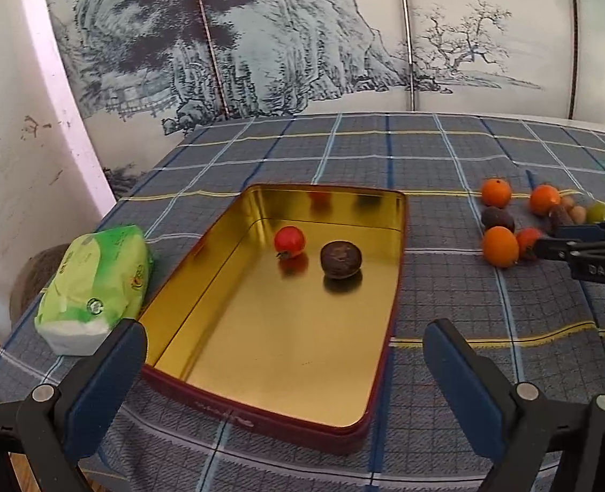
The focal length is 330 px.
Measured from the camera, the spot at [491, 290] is 26.4 cm away.
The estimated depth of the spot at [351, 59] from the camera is 71.5 cm.
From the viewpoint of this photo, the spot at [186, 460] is 18.3 cm away.
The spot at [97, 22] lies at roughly 62.7 cm from the camera.
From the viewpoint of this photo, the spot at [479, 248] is 30.6 cm away.
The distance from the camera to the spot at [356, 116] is 66.5 cm.
